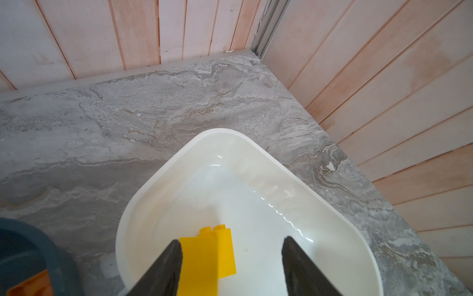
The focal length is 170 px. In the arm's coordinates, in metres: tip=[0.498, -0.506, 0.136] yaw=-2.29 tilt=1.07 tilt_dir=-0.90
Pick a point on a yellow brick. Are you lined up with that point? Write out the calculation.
Yellow brick: at (202, 261)
Spot straight below the gripper: (204, 257)
Offset right in the picture ≈ -0.002 m
Offset up in the picture ≈ -0.003 m
Picture right, in the arm's axes = (cos(yaw), sin(yaw)) = (cos(-2.29), sin(-2.29)) = (-0.659, -0.752)
Picture up, in the arm's axes = (-sin(yaw), cos(yaw)) = (0.752, -0.659)
Move = offset right * picture right + offset up * picture up = -0.002 * (-0.659, -0.752) + (-0.003) * (0.752, -0.659) = (-0.001, 0.003) m
New position = tip + move = (0.498, -0.506) + (-0.001, 0.003) = (0.497, -0.503) m
Distance to move = sqrt((-0.001)^2 + 0.003^2) = 0.003 m
Lined up (within 0.02 m)? 0.003 < 0.02, so yes
